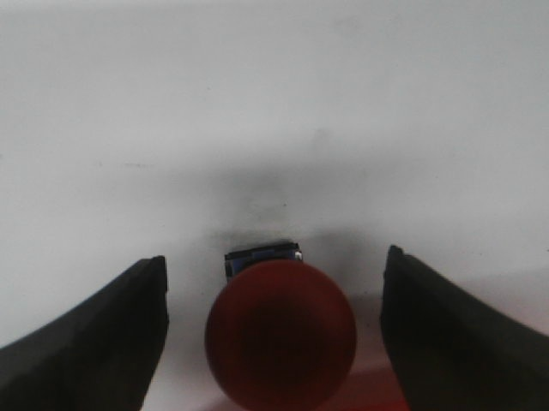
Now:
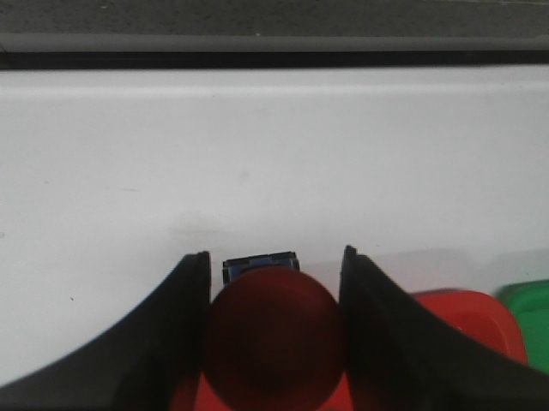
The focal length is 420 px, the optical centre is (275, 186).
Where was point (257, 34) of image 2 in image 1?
out of view
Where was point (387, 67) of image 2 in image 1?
out of view
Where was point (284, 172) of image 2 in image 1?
[383, 126]
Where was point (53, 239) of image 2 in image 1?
[21, 241]
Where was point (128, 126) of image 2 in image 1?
[129, 54]
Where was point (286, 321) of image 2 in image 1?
moved
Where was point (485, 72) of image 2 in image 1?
out of view
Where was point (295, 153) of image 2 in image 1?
[401, 94]
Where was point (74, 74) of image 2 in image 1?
out of view
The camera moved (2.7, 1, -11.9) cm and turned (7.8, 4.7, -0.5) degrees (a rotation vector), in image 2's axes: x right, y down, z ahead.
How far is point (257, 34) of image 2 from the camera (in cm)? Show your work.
Same point in image 1: out of view, so can't triangulate
Estimated depth ≈ 27.5 cm
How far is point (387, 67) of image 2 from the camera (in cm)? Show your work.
Same point in image 1: out of view, so can't triangulate
Estimated depth ≈ 35.5 cm
